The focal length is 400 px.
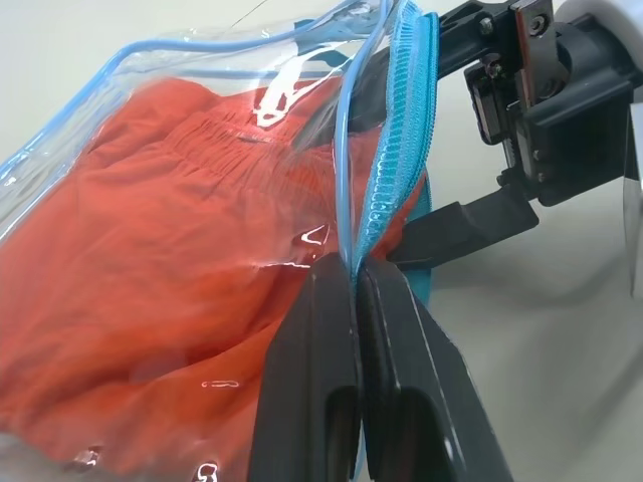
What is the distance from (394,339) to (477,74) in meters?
0.116

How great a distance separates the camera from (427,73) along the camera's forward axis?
116 mm

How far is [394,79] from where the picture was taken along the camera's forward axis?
0.114 m

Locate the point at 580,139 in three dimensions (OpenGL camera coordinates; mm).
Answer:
(81, 33, -123)

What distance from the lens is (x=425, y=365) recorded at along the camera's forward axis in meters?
0.061

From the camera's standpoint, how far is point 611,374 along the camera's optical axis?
152 mm

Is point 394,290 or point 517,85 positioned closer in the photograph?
point 394,290

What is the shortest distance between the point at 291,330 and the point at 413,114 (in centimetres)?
7.4

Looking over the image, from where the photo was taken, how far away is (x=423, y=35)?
0.401ft

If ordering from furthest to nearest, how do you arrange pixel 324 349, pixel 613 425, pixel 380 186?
pixel 613 425 → pixel 380 186 → pixel 324 349

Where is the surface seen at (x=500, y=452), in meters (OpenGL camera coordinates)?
(0.025, -0.029, -0.054)

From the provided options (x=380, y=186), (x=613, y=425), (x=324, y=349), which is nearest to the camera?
(x=324, y=349)

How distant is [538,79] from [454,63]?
27 mm

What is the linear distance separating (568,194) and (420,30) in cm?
7.5

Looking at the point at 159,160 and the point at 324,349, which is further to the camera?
the point at 159,160

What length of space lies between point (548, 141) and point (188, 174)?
0.461 feet

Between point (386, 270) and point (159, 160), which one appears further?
point (159, 160)

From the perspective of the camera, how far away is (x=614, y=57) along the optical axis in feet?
0.379

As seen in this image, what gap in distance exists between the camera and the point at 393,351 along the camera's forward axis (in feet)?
0.204

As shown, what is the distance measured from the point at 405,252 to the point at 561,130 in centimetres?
6.8

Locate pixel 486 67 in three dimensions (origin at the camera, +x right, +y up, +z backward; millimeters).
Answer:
(57, 61, -137)

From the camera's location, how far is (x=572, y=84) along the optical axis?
4.70 inches

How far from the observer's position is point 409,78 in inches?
4.47
